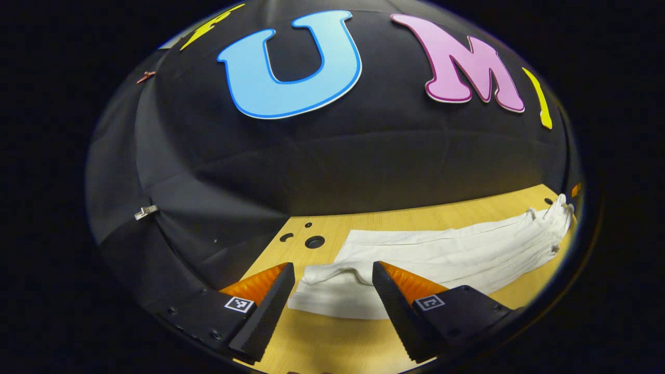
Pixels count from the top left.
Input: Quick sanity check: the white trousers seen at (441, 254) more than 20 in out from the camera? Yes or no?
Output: no
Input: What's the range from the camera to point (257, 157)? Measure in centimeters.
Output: Roughly 37.1 cm from the viewpoint.
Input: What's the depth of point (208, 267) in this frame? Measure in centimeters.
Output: That's 43.3 cm.
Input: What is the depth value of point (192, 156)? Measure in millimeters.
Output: About 380 mm.
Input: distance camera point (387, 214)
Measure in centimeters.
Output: That's 44.0 cm.
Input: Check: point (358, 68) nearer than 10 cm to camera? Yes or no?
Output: no
